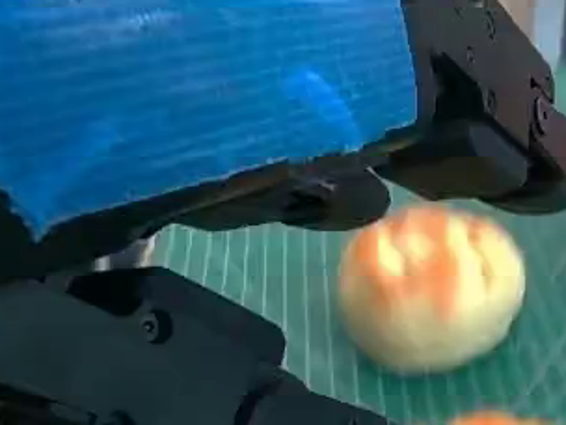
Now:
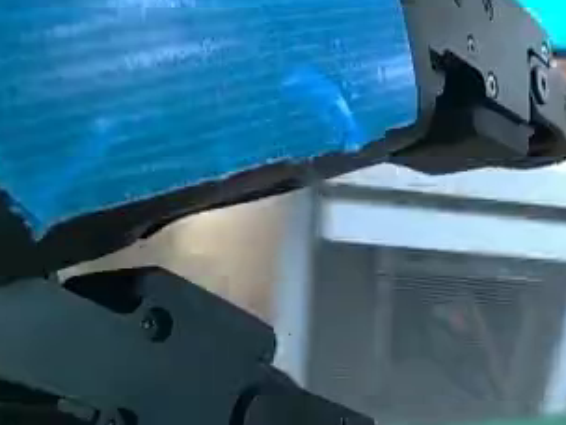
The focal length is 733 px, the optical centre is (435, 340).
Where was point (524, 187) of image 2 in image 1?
out of view
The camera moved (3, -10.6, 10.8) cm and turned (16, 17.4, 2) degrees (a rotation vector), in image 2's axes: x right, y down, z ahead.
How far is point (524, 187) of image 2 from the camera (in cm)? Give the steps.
Same point in image 1: out of view, so can't triangulate
Depth ≈ 102.3 cm
